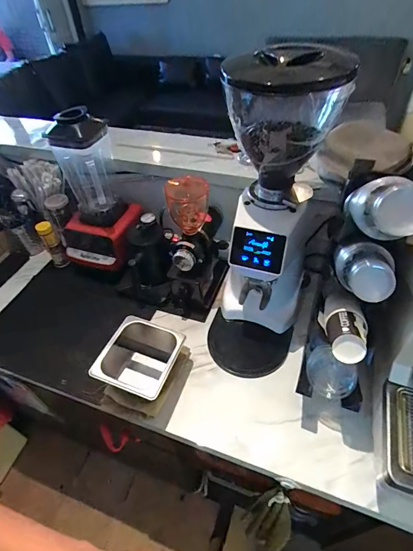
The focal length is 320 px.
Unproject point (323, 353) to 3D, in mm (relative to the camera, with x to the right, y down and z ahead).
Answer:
(236, 157, 652)

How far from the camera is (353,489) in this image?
2.033 ft

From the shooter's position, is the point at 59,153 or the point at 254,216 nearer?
the point at 254,216

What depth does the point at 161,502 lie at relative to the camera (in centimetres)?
124.9

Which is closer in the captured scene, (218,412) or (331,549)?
(218,412)

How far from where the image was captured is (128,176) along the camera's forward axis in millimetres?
968

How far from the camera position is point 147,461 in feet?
4.369

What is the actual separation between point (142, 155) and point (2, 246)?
21.44 inches

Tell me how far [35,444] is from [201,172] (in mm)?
1318

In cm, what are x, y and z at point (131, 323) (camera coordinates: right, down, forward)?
(-18.1, 11.5, 77.7)

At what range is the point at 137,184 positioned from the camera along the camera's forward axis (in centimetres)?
98.9

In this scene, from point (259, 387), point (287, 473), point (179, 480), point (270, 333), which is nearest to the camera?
point (287, 473)

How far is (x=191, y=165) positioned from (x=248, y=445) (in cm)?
71.6

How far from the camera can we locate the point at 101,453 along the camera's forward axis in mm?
1372

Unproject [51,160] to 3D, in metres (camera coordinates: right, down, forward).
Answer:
(-0.488, -0.363, 1.019)

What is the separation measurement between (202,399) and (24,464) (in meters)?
1.029

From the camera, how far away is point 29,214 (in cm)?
103.4

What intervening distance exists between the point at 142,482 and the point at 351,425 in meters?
0.971

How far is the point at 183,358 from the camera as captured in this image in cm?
81.1

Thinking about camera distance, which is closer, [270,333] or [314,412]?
[314,412]

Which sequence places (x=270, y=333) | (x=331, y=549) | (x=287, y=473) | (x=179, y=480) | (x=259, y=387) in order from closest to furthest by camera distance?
(x=287, y=473), (x=259, y=387), (x=270, y=333), (x=331, y=549), (x=179, y=480)

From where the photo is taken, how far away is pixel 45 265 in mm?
1068

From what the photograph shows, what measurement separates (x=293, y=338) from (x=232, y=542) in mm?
827
